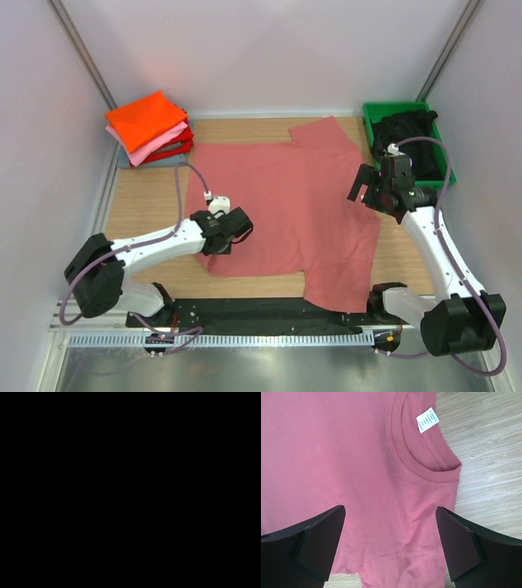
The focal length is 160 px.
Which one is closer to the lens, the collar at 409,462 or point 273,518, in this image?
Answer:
The collar at 409,462.
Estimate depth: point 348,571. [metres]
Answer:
0.365 m.
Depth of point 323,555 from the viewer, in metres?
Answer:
0.105 m.
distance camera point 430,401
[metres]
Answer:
0.255 m.
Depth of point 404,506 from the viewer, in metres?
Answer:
0.302 m.
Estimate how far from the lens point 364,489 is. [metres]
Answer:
0.311 m.
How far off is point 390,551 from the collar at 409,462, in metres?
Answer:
0.185 m.
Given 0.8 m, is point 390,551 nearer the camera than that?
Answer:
Yes.
